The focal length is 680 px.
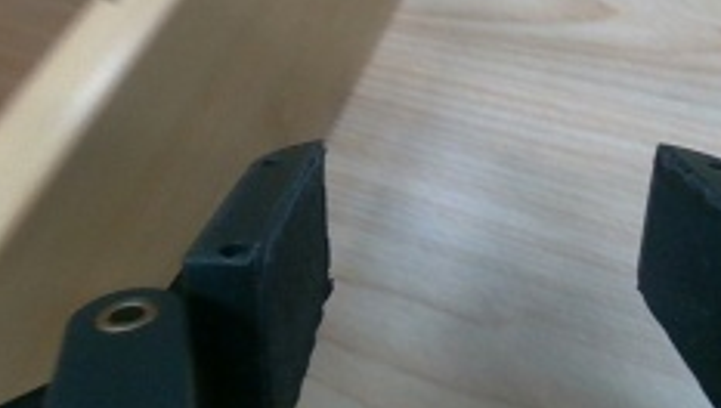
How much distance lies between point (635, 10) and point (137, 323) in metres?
0.159

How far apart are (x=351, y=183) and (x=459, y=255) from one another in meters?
0.032

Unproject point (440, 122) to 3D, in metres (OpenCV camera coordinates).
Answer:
(0.021, -0.021, 0.171)

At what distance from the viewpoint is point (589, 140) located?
0.532ft

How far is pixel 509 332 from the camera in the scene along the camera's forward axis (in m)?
0.145

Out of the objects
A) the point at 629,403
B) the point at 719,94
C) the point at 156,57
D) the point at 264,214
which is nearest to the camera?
the point at 264,214

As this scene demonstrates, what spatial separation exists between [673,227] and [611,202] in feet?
0.221

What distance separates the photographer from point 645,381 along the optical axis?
137 mm

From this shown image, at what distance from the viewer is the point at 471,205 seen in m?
0.159

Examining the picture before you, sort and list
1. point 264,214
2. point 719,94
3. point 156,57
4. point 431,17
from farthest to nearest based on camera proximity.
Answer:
point 431,17 > point 719,94 > point 156,57 > point 264,214

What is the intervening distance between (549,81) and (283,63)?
72 mm

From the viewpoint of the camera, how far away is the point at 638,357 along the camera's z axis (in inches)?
5.46

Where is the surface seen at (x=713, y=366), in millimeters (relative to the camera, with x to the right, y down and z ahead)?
(43, 20, 79)

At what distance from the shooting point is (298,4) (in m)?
0.138

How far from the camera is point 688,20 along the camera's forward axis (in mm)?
174

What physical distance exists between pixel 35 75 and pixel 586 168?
0.118 metres

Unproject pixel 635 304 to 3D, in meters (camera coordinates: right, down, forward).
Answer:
(0.060, 0.022, 0.143)

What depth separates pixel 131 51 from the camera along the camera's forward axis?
10.0 centimetres

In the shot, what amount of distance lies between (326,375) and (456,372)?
0.028m

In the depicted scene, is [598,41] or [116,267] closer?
[116,267]

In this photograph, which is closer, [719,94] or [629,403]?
[629,403]

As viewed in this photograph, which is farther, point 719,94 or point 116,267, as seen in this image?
point 719,94

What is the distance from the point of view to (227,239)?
75mm
